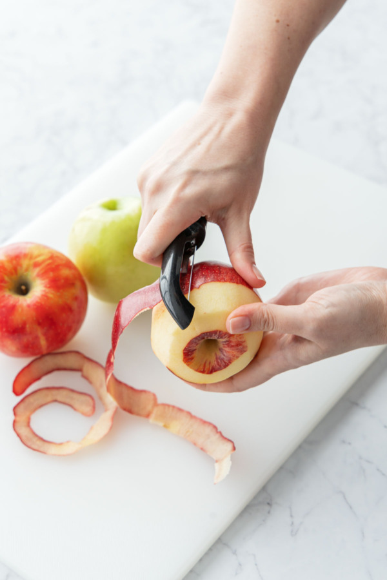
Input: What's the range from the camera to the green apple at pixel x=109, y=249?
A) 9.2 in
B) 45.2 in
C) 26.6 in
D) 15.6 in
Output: C) 26.6 in
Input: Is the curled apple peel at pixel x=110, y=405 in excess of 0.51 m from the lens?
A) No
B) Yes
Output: B) Yes
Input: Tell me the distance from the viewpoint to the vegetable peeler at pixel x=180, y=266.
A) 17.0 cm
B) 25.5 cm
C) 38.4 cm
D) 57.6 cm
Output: D) 57.6 cm
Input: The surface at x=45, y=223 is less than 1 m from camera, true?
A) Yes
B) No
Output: A) Yes
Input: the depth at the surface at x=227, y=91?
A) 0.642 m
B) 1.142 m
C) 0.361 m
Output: A) 0.642 m
